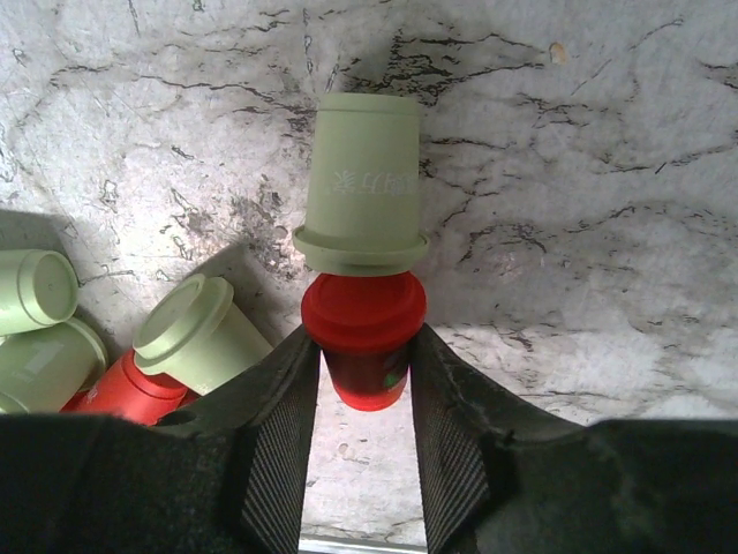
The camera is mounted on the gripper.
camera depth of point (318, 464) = 7.7 inches.
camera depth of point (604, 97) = 4.7 inches.
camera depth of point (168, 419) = 2.9 inches.
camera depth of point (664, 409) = 6.6 inches.
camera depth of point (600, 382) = 6.5 inches.
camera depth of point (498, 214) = 5.4 inches.
